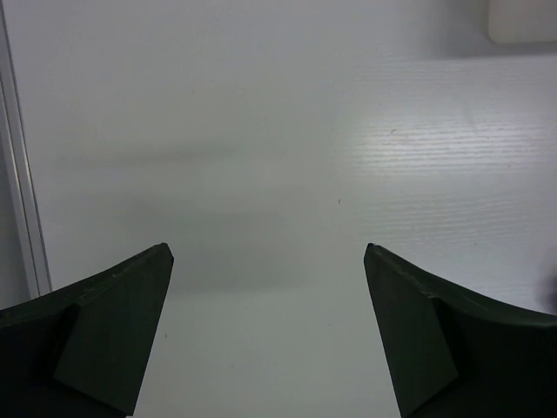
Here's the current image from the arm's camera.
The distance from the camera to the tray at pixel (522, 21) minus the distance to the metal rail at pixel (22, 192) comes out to -2.1 inches.
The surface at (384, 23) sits 10.7 inches from the camera.
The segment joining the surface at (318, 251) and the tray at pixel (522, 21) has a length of 9.6 inches.
